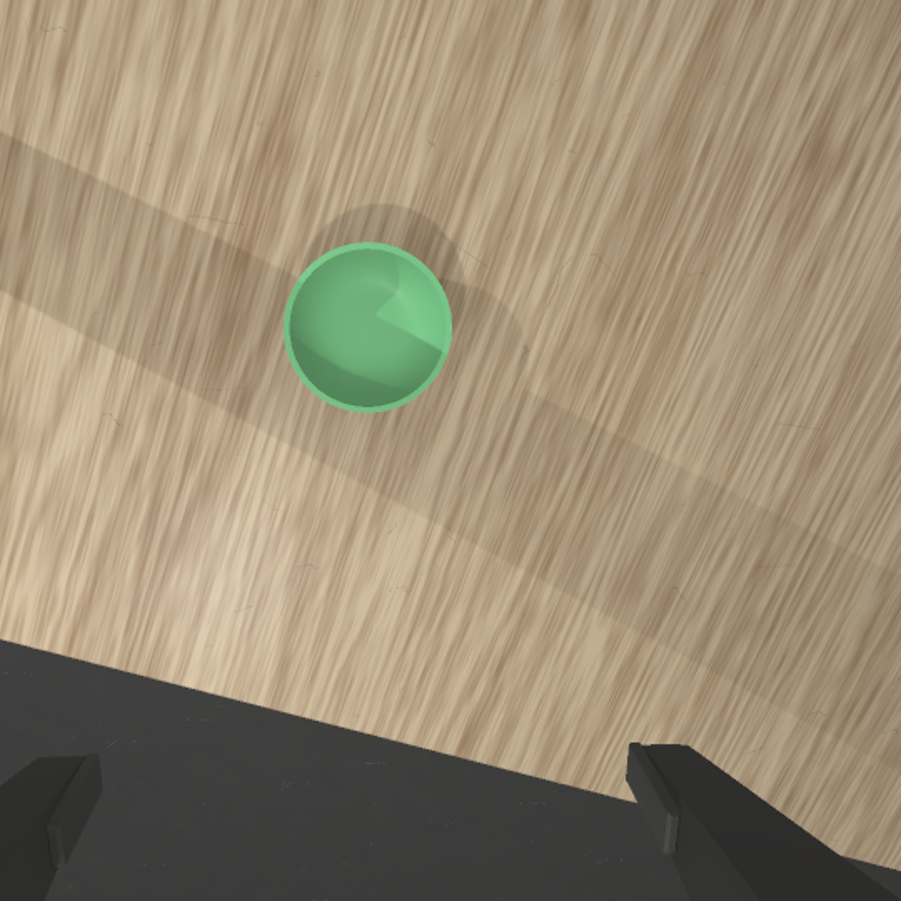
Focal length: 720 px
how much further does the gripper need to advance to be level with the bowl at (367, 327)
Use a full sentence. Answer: Ignoring sideways offset, the bowl at (367, 327) is ahead of the fingertips along the gripper's pointing direction by 0.275 m.
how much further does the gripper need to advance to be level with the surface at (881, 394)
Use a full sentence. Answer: Ignoring sideways offset, the surface at (881, 394) is ahead of the fingertips along the gripper's pointing direction by 0.291 m.
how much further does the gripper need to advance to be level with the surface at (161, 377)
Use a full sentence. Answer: Ignoring sideways offset, the surface at (161, 377) is ahead of the fingertips along the gripper's pointing direction by 0.275 m.
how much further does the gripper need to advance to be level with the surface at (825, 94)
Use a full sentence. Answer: Ignoring sideways offset, the surface at (825, 94) is ahead of the fingertips along the gripper's pointing direction by 0.287 m.
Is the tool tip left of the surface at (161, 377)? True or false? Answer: False.
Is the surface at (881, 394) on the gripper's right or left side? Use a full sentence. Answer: Relative to the gripper, the surface at (881, 394) is on the right.
